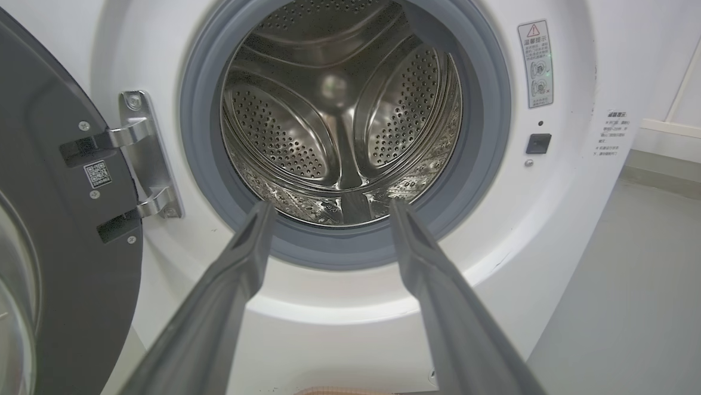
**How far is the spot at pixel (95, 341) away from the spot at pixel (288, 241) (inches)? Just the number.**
8.4

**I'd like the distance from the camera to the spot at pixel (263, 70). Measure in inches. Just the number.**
24.4

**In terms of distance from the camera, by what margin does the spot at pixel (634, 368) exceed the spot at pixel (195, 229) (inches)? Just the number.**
9.1

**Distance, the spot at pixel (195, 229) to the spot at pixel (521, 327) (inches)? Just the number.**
19.3

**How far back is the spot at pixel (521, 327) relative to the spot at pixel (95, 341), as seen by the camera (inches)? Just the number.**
7.7

